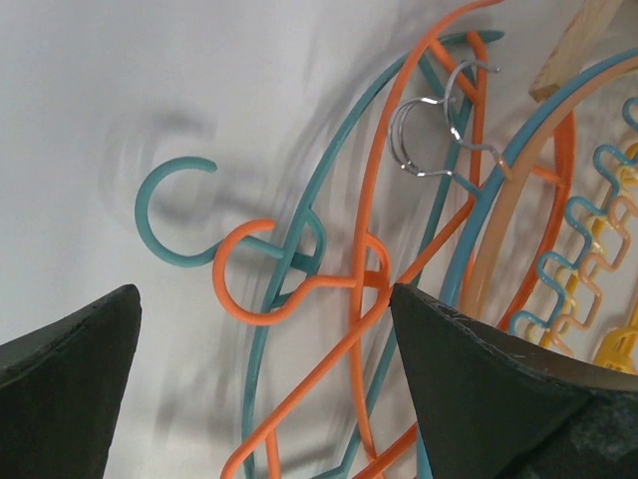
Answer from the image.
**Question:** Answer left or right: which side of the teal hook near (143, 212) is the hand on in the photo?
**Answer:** right

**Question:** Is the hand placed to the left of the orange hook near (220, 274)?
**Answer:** no

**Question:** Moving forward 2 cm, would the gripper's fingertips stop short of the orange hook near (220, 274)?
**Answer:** yes

